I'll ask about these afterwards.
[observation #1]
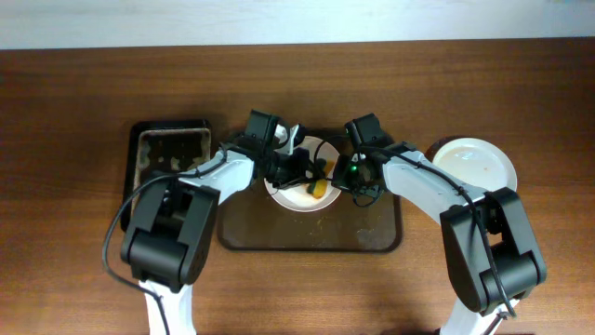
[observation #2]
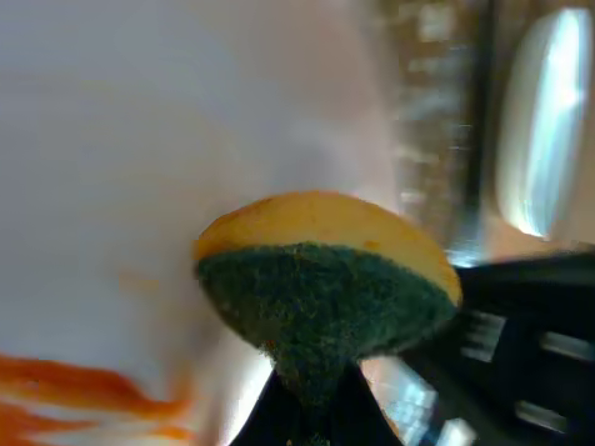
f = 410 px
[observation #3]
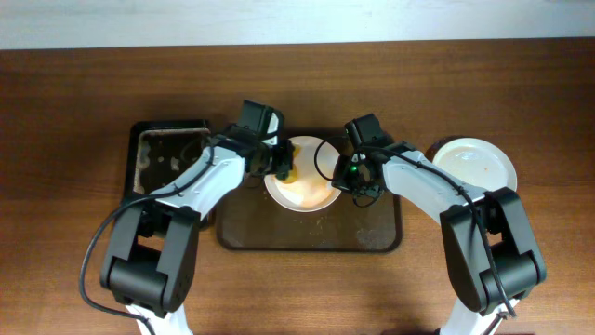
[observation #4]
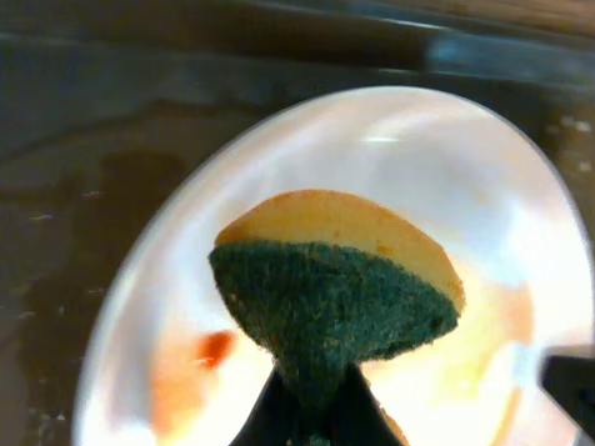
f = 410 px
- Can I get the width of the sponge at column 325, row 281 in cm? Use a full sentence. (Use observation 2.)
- From the image, the width of the sponge at column 325, row 281 is estimated at 4.0 cm.
